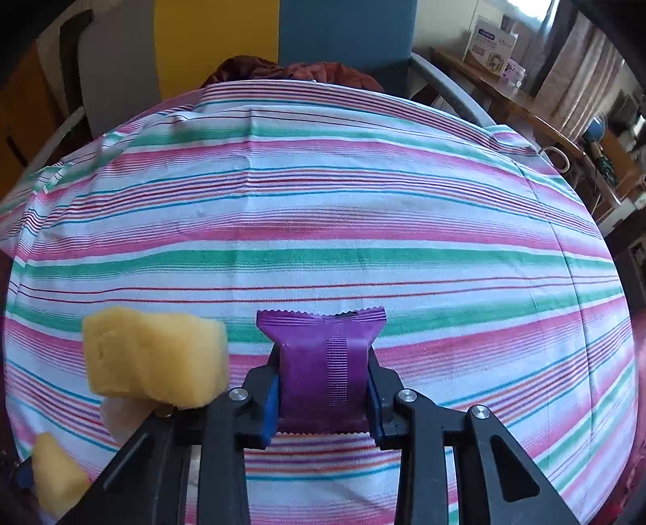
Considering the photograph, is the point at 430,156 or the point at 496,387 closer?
the point at 496,387

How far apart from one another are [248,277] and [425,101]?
1096mm

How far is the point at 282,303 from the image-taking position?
0.137m

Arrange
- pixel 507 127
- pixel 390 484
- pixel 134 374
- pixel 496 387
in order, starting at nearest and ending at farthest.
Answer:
1. pixel 134 374
2. pixel 390 484
3. pixel 496 387
4. pixel 507 127

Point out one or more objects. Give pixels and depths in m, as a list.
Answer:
- purple packet (319, 364): 0.089 m

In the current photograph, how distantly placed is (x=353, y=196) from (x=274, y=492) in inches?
7.59

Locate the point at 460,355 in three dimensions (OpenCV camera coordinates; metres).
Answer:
(0.085, 0.045, 0.130)

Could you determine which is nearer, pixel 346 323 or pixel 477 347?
pixel 346 323

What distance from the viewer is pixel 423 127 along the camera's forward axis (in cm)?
22.9

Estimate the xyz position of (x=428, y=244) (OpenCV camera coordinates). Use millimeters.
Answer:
(74, -26, 160)

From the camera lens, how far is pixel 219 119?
18.2cm

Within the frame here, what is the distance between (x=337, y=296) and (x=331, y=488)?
0.108m

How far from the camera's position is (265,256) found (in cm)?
14.7

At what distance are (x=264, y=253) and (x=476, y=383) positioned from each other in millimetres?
155

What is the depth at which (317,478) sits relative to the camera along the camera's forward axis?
9.8 centimetres

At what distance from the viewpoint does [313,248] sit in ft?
0.498

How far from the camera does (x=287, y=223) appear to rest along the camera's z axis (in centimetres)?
15.7

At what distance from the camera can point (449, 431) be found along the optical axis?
0.064 m
